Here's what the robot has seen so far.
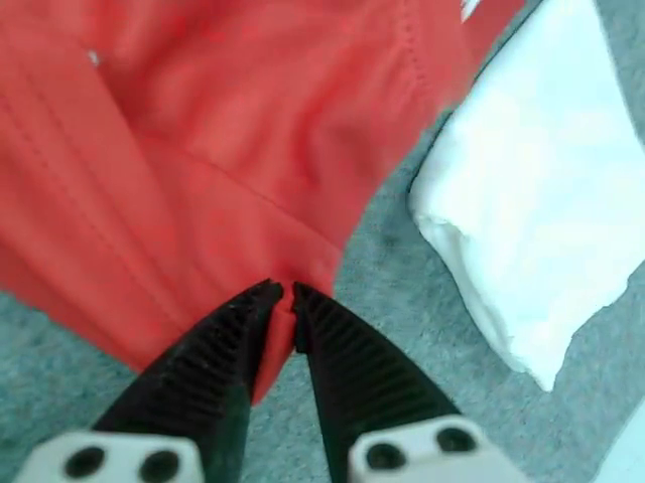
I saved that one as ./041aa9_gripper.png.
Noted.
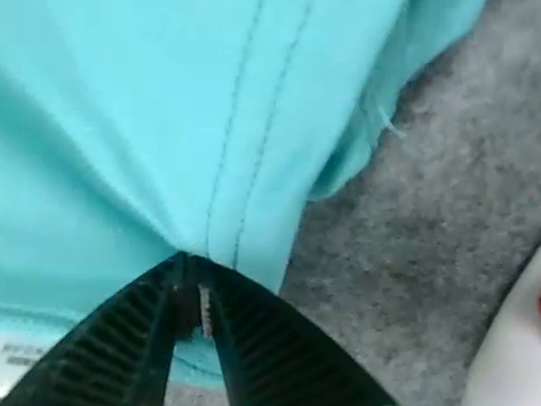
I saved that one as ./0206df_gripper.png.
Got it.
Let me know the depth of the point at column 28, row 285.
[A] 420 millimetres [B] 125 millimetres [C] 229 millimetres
[B] 125 millimetres
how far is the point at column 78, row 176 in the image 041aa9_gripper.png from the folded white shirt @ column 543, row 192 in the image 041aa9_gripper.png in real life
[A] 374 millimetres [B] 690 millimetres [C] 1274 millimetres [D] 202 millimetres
[D] 202 millimetres
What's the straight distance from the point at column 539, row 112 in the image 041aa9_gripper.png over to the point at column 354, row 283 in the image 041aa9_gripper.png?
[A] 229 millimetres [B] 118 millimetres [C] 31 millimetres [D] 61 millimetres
[B] 118 millimetres
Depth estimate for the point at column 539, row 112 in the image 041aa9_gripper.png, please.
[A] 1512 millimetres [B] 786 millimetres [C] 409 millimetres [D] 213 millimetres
[D] 213 millimetres
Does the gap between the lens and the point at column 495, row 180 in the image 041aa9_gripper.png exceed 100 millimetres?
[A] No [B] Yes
[B] Yes
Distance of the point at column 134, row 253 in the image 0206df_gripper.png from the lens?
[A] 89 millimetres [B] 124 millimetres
[B] 124 millimetres
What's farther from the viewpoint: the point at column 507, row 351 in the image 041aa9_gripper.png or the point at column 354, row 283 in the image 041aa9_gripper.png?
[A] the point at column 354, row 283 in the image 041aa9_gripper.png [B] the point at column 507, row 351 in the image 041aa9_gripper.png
[B] the point at column 507, row 351 in the image 041aa9_gripper.png
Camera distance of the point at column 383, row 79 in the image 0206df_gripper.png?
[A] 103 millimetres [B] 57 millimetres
[A] 103 millimetres
